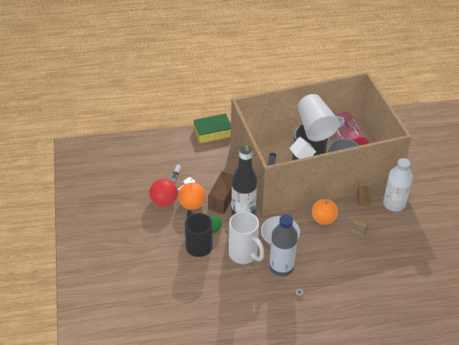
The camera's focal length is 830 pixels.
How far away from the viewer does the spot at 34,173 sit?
3.05 m.
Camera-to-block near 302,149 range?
2.04 m.
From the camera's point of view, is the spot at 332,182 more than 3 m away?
No.
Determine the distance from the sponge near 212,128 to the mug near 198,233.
0.41 m.
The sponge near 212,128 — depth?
2.24 m.
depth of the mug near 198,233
1.92 m.
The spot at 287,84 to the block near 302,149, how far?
1.42 m.
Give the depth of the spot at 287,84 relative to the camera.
3.42 m.
